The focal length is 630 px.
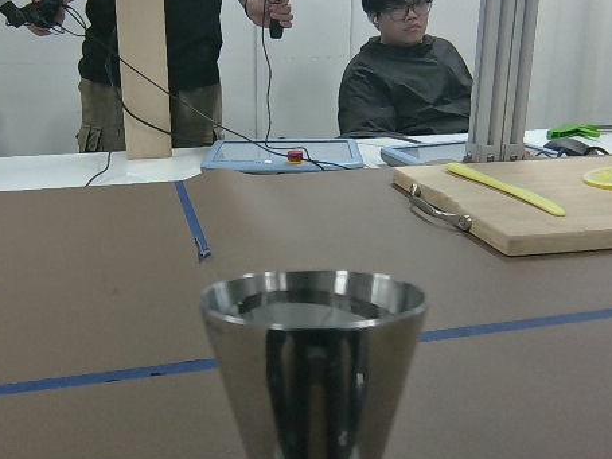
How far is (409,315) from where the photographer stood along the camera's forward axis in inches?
7.15

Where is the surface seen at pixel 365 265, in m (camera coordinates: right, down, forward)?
(0.045, 0.027, 0.481)

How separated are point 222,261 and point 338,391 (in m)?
0.320

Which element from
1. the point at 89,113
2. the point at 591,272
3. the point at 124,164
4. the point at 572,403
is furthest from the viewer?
the point at 89,113

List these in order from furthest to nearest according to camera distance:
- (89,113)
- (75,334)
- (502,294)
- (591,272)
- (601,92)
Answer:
(601,92) > (89,113) > (591,272) > (502,294) > (75,334)

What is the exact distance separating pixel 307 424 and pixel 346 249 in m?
0.341

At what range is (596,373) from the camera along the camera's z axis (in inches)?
13.67

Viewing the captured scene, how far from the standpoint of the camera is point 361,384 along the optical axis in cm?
17.6

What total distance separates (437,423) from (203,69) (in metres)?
1.480

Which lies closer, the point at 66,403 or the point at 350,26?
the point at 66,403

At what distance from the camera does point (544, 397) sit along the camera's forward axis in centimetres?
32.6

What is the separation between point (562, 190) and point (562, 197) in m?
0.024

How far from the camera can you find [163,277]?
45.3 cm

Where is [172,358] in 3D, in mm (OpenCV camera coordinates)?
(-75, 72, 350)

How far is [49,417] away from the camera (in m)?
0.297

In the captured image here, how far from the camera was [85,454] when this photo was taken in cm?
27.4

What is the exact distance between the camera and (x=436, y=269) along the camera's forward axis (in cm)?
47.8

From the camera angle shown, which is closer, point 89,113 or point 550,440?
point 550,440

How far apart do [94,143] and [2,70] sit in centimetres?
102.6

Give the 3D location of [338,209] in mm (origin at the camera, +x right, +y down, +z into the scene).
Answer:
(31, -20, 617)

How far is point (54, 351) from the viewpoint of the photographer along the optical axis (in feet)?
1.156

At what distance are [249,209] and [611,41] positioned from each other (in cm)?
242.8

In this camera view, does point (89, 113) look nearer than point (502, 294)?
No
